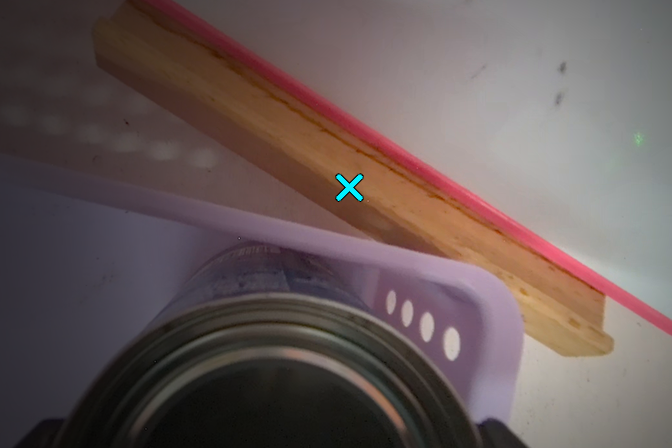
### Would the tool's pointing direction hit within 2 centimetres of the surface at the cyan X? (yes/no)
no

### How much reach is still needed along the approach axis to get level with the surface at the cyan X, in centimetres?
6.0 centimetres

